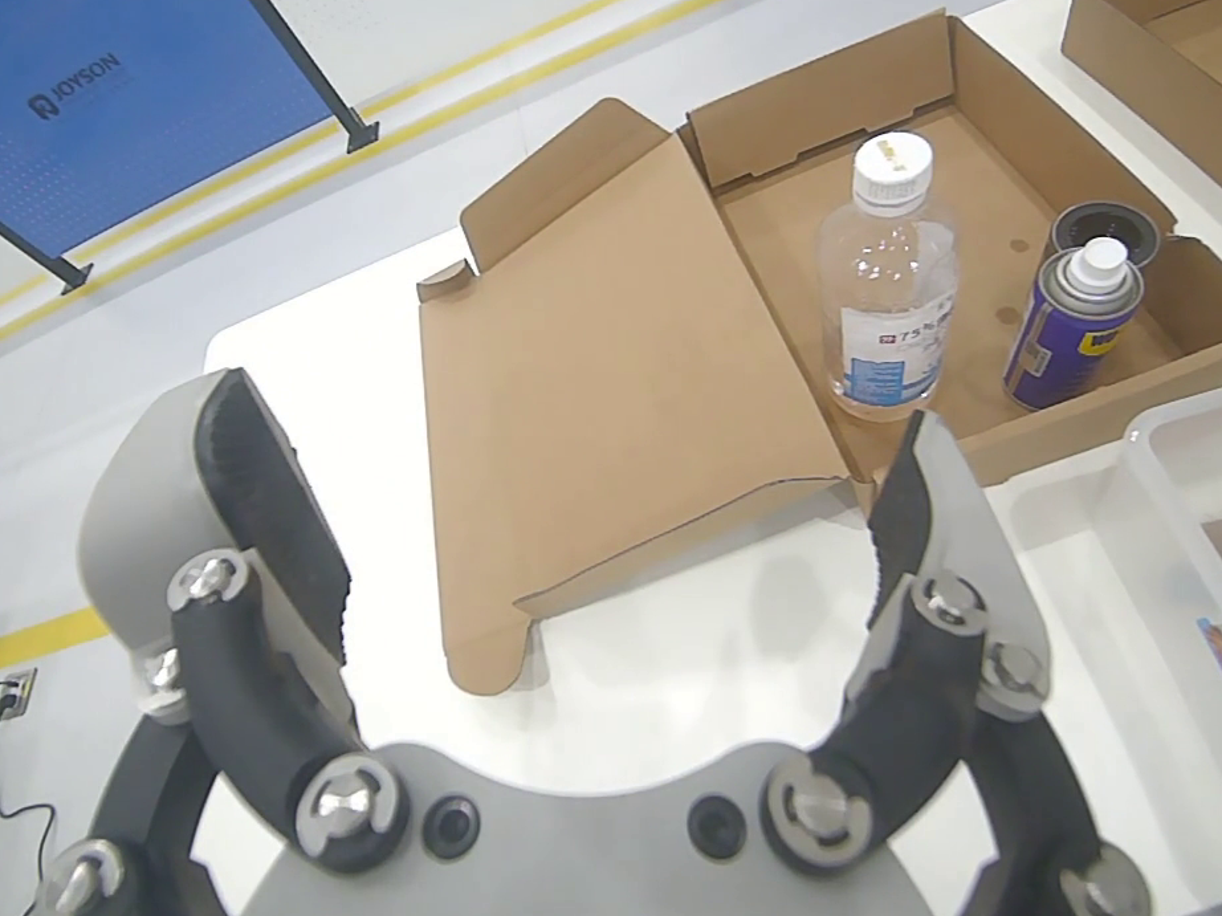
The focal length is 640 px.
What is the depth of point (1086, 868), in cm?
6.2
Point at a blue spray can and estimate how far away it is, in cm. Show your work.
Pixel: (1088, 294)
Opposite edges: (1032, 298), (1111, 349)
Span in the image = sqrt((1111 - 1032)**2 + (349 - 298)**2) = 94 px
Actual span ~ 4.5 cm
Distance from the camera = focal length * actual span / span in the image = 640 * 4.5 / 94 = 30.6 cm
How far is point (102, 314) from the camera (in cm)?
239.7
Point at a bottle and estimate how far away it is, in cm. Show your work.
Pixel: (888, 247)
Opposite edges: (820, 280), (958, 271)
Span in the image = sqrt((958 - 820)**2 + (280 - 271)**2) = 138 px
Actual span ~ 6.0 cm
Distance from the camera = focal length * actual span / span in the image = 640 * 6.0 / 138 = 27.8 cm
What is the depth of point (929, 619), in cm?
8.1
